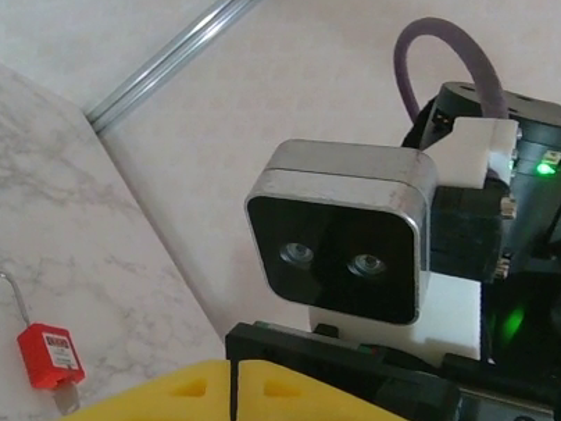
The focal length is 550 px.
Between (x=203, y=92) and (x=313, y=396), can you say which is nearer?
(x=313, y=396)

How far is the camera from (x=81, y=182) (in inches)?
27.69

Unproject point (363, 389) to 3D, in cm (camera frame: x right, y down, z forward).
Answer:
(2.3, 5.0, 15.4)

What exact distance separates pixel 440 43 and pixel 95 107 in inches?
22.54

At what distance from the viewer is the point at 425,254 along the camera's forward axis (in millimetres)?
131

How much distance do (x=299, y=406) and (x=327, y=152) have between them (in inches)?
2.85

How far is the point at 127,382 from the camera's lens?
0.49 metres

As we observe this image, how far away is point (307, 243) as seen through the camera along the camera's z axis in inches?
5.28

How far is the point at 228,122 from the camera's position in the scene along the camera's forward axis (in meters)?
0.89

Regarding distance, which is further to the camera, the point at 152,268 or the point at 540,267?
the point at 152,268

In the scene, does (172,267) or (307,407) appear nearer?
(307,407)

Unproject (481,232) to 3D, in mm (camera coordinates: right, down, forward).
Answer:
(45, 5, 127)

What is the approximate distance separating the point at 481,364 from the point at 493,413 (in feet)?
0.04

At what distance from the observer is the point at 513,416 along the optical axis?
0.497 feet

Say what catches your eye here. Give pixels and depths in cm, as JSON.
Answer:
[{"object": "red padlock", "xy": [47, 356], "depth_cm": 38.2}]

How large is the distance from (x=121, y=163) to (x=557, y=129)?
830 mm

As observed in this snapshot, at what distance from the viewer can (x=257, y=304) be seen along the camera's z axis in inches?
32.57

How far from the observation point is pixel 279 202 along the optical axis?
127 mm
